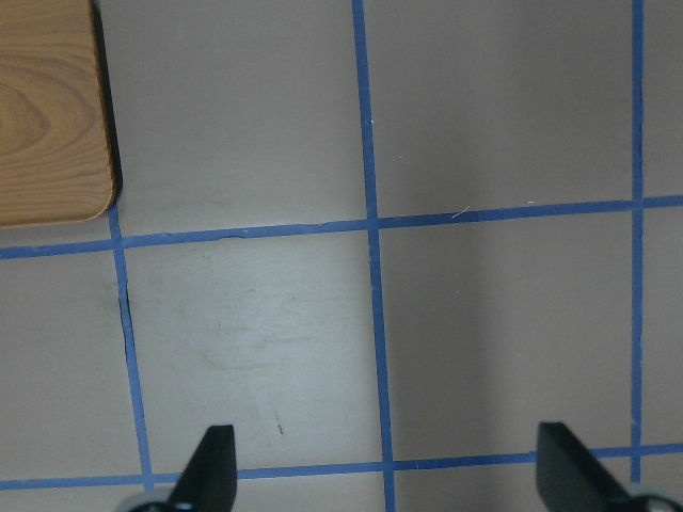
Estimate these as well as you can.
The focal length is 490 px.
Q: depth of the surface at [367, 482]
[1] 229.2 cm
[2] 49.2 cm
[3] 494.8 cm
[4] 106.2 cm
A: [2] 49.2 cm
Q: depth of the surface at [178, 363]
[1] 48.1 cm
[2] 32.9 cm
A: [1] 48.1 cm
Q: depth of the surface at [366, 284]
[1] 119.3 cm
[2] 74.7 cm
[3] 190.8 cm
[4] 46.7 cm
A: [4] 46.7 cm
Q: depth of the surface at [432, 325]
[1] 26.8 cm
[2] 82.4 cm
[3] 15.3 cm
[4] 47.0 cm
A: [4] 47.0 cm
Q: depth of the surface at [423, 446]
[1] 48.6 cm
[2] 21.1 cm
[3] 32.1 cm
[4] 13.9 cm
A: [1] 48.6 cm
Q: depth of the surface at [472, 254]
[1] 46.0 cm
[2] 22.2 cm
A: [1] 46.0 cm
